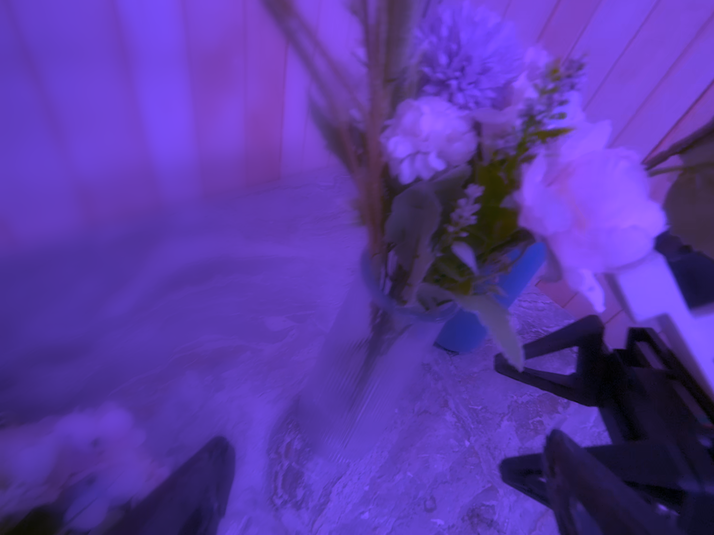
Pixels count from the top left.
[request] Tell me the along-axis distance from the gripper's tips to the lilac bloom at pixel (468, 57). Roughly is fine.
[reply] About 11 centimetres.
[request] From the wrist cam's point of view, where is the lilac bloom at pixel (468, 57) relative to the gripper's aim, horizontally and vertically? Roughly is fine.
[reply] 4 centimetres right and 10 centimetres up.
